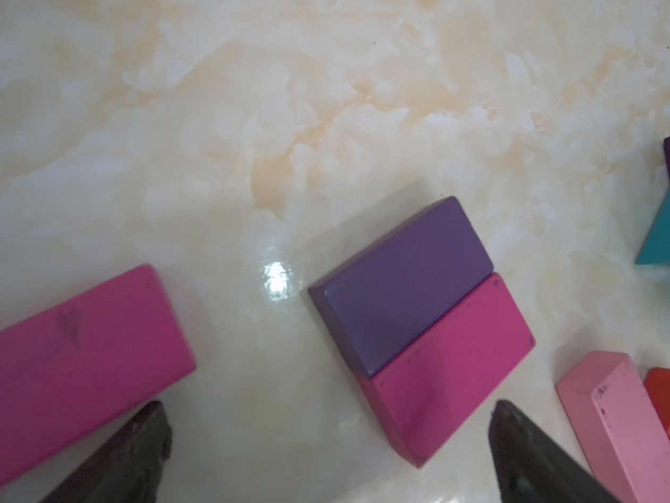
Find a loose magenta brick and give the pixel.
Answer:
[13, 395]

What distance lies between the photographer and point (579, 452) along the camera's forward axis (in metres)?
0.151

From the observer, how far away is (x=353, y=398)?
120 millimetres

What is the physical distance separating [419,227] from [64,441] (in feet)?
0.350

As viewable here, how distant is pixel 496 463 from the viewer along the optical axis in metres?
0.098

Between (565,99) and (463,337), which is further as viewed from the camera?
(565,99)

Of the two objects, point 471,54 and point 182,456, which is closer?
point 182,456

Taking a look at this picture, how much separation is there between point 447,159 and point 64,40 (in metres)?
0.138

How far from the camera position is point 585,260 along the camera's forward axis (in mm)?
166

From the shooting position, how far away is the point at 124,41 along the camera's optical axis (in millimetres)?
109

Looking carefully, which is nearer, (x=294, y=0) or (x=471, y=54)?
(x=294, y=0)

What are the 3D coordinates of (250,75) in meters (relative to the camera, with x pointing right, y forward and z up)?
(-0.030, 0.122, 0.058)

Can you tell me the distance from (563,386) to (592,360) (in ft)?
0.058

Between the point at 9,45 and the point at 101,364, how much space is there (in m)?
0.090

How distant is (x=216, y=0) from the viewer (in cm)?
12.1

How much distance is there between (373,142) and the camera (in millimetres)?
135

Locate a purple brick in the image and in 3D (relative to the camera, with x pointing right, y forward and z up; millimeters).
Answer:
(400, 285), at (21, 115, -9)

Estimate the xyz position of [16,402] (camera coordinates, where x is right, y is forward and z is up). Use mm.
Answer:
(-69, 80, -30)

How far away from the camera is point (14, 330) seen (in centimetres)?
8.1
